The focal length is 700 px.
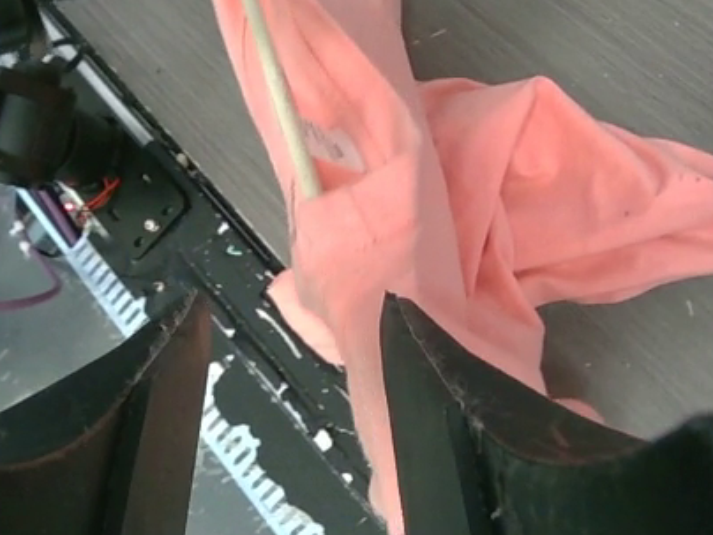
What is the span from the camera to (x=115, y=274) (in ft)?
1.841

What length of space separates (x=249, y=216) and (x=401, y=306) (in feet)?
1.346

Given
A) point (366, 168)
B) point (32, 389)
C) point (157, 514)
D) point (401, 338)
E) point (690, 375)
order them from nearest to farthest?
point (157, 514) < point (401, 338) < point (366, 168) < point (690, 375) < point (32, 389)

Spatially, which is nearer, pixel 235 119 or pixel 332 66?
pixel 332 66

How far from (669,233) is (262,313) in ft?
0.924

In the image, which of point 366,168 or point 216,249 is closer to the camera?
point 366,168

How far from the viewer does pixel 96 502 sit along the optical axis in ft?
0.234

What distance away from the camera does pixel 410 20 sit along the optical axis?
506mm

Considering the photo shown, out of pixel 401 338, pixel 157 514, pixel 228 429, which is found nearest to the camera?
pixel 157 514

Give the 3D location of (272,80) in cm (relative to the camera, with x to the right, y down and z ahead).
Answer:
(-2.8, -6.3, 22.7)

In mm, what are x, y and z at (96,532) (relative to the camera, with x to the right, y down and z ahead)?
(-27, 28, 72)

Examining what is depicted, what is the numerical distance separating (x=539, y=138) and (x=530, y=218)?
0.055 metres

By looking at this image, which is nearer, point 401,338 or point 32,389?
point 401,338

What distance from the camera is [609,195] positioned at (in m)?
0.419

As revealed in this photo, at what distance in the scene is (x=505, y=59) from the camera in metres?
0.485

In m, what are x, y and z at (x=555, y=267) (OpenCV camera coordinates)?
(0.121, -0.001, 0.436)

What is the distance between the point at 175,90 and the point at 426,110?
0.714 feet

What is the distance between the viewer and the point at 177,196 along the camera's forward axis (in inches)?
21.37

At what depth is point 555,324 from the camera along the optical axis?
0.467 meters

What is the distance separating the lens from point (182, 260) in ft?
1.788

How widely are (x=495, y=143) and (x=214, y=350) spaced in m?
0.259

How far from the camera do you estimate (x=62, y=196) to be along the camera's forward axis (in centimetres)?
58.1

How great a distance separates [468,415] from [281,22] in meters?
0.208
